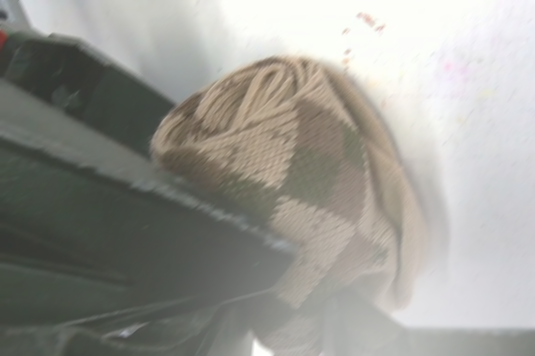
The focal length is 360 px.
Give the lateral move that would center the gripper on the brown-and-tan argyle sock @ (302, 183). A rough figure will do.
Right 6 mm
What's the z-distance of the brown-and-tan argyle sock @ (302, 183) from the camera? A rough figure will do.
88 mm
